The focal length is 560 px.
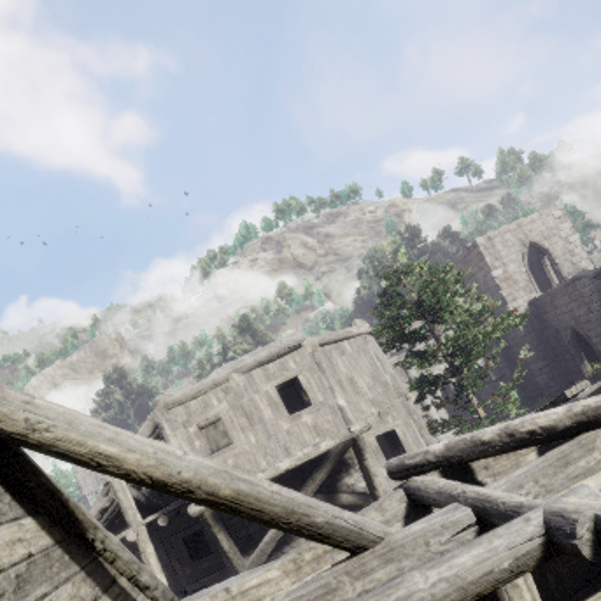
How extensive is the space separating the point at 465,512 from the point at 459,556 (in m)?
1.56

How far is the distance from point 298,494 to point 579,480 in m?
3.52

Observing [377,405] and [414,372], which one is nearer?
[377,405]

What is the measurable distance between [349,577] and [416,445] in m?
12.0

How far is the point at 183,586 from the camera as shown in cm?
1796

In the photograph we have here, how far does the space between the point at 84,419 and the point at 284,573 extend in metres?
4.78

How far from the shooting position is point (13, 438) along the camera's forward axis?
4.68 meters

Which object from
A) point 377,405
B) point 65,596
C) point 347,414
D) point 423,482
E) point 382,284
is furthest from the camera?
point 382,284

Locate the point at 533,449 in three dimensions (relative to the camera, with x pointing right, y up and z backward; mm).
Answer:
(3976, -2571, -9133)

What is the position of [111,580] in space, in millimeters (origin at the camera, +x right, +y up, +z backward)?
(-2198, -3287, -6241)

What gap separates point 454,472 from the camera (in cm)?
885

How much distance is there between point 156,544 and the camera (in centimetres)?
1819

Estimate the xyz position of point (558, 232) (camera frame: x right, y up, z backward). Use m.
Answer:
(15.29, 3.81, -33.36)

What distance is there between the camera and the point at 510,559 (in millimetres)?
4570

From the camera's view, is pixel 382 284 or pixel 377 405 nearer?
pixel 377 405

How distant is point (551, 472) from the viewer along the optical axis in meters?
6.55

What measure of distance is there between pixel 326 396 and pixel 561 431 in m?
8.44

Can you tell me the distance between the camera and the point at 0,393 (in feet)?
15.3

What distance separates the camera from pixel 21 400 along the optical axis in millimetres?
4736

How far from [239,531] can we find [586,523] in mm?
13614

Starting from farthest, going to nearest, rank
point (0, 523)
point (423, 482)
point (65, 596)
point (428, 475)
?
point (428, 475) > point (423, 482) > point (65, 596) > point (0, 523)

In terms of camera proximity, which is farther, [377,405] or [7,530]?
[377,405]

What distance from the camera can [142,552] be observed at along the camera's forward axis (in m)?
15.9
